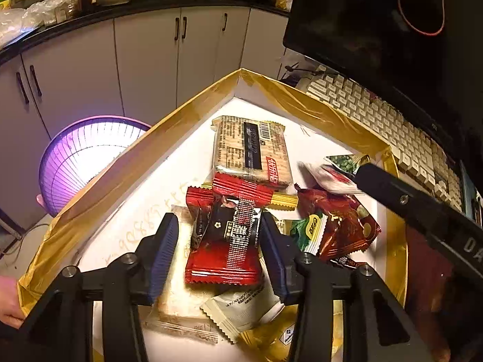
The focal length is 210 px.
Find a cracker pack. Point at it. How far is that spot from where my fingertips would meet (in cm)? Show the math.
Where the fingertips would meet: at (218, 219), depth ~ 13.1 cm
Cracker pack: at (251, 150), depth ~ 18.2 cm
Forward = object depth - fingertip depth = 18.2 - 13.1 = 5.1 cm
Right of the fingertips ~ 2.9 cm
Down from the fingertips ~ -4.6 cm
Distance = sqrt(forward**2 + right**2 + down**2) = sqrt(5.1**2 + 2.9**2 + (-4.6)**2) = 7.5 cm
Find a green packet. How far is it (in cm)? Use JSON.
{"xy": [310, 232], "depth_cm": 12.3}
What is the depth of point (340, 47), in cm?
29.2
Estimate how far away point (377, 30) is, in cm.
22.7
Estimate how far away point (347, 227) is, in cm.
12.9
